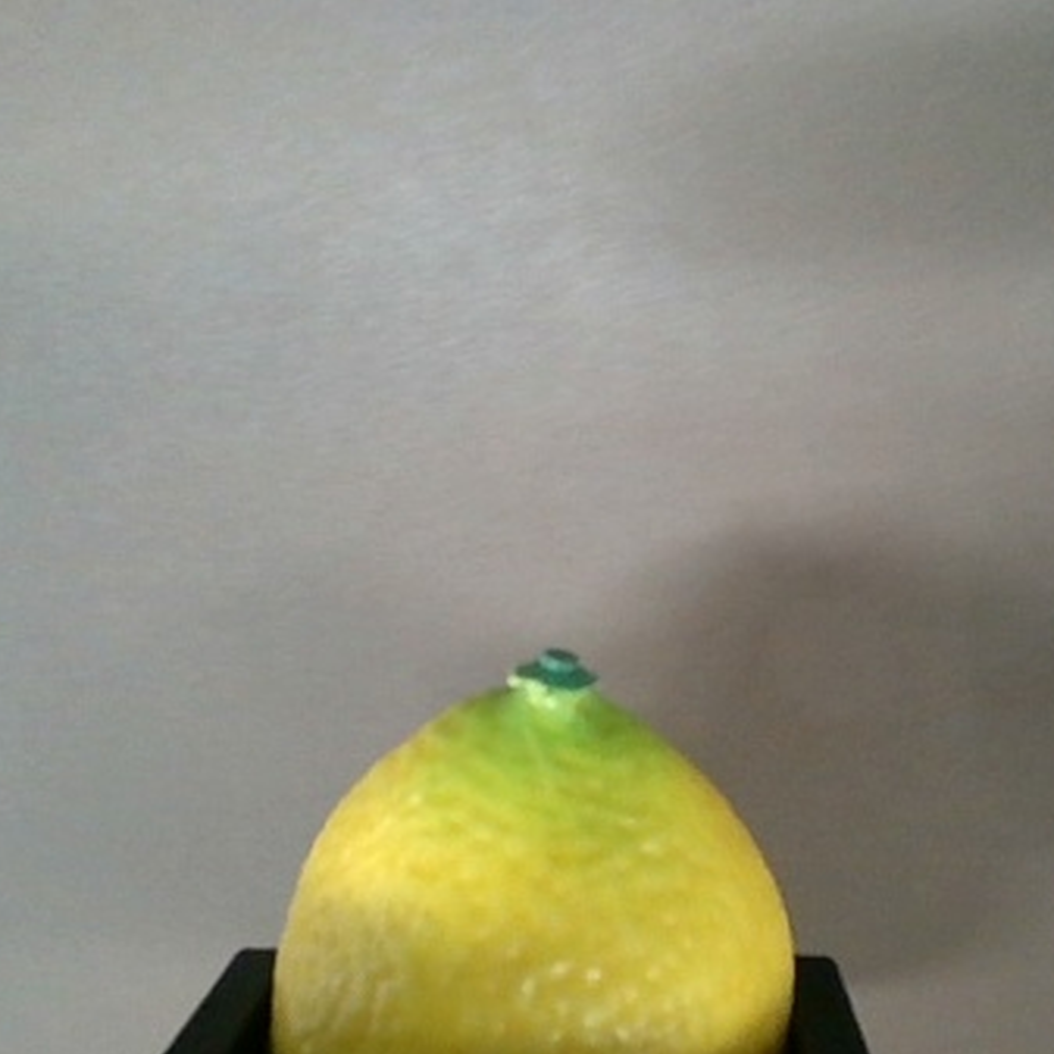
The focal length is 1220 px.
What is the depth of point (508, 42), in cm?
19.1
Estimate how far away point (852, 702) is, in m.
0.213
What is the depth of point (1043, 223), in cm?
18.4
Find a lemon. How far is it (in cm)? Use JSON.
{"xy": [533, 971], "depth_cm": 12.0}
